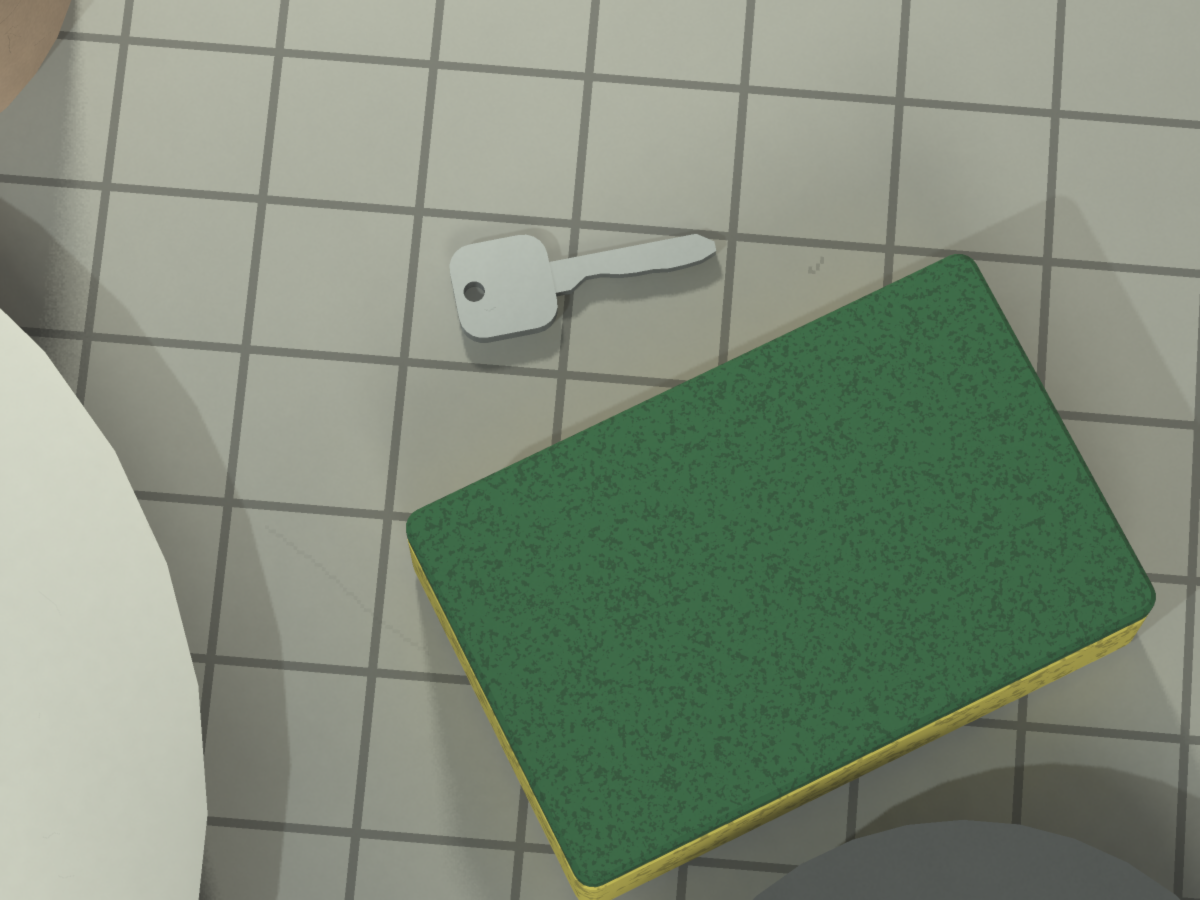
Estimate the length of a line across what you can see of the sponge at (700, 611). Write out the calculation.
Physical size ≈ 11.5 cm
Endpoints: (487, 717), (1067, 431)
Size in the image = √((1067 - 487)² + (717 - 431)²) = 647 px
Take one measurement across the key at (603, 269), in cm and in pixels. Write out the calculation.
Physical size ≈ 5.0 cm
Endpoints: (455, 298), (715, 248)
Size in the image = √((715 - 455)² + (298 - 248)²) = 265 px
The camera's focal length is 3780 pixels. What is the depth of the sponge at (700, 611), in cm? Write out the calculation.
Depth = focal length · physical size / size in the image = 3780 · 11.5 / 647 = 67.2 cm
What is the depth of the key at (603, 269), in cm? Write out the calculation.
Depth = focal length · physical size / size in the image = 3780 · 5.0 / 265 = 71.3 cm
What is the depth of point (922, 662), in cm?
66.1
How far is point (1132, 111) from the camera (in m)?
0.719
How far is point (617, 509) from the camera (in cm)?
66.8
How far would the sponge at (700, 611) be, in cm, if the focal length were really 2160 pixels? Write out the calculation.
Depth = focal length · physical size / size in the image = 2160 · 11.5 / 647 = 38.4 cm
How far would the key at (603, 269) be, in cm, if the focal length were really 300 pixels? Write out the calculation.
Depth = focal length · physical size / size in the image = 300 · 5.0 / 265 = 5.7 cm
